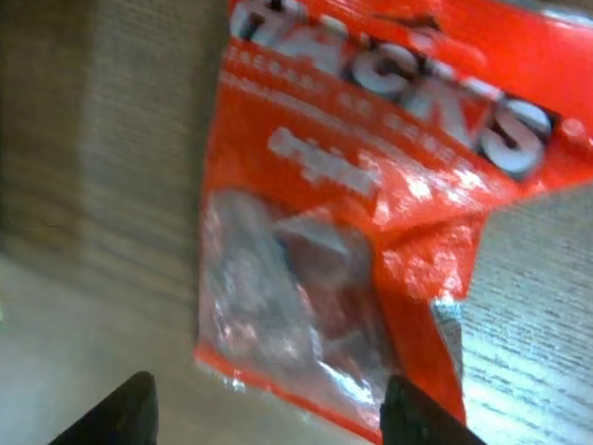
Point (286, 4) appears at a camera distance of 5.2 inches.
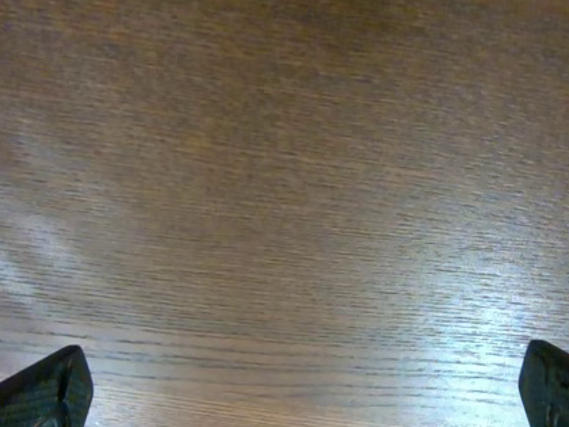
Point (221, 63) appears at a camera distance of 5.5 inches.
